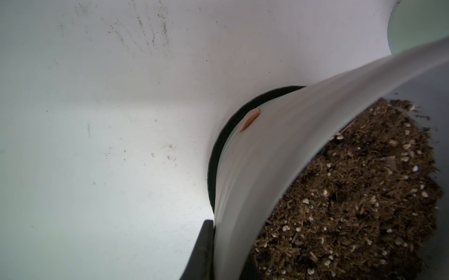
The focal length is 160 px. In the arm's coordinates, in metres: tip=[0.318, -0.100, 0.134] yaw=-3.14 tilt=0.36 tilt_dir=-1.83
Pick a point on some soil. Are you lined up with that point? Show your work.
Soil: at (349, 224)
Where the gripper would land: (213, 165)
Error right in the picture ~ 0.112 m
Error up in the picture ~ -0.023 m
Picture right, in the arm's axes = (cos(yaw), sin(yaw)) = (cos(-3.14), sin(-3.14)) = (-1.000, -0.002)
Picture up, in the arm's axes = (-sin(yaw), cos(yaw)) = (0.002, -1.000)
Move = error right * picture right + error up * picture up = 0.112 * (-1.000, -0.002) + (-0.023) * (0.002, -1.000) = (-0.112, 0.023) m
Target = tip + move = (0.318, -0.100) + (-0.112, 0.023) = (0.206, -0.077) m
Length of the move = sqrt((-0.112)**2 + 0.023**2) = 0.114 m
Lined up (within 0.02 m)? 0.114 >= 0.02, so no
